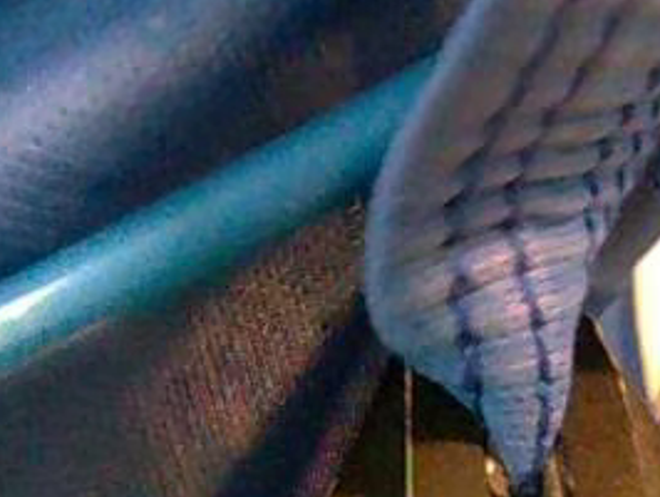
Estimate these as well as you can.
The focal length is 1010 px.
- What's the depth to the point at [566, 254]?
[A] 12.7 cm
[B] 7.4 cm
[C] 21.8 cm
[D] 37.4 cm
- B
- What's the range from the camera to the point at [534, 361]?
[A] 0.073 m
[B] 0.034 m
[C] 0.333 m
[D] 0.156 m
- A
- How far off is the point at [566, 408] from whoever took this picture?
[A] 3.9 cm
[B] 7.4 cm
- B
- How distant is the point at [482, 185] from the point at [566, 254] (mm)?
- 10 mm
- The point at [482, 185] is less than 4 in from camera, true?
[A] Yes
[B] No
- A
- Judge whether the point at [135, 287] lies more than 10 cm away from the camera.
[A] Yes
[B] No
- B
